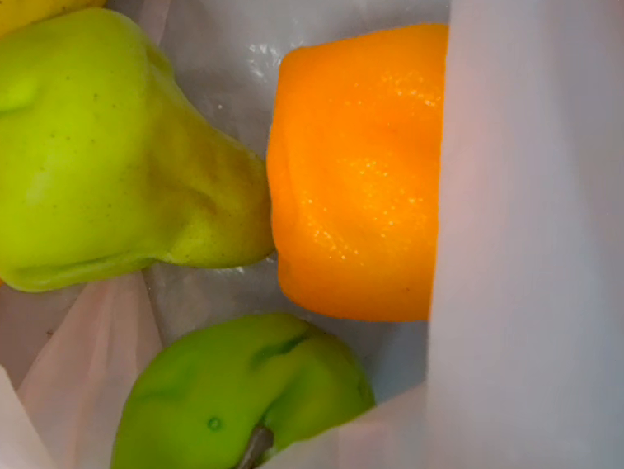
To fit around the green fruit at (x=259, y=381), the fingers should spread 1.3 in.
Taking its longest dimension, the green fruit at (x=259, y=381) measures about 2.3 in.
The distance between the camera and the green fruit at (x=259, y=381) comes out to 4.8 in.
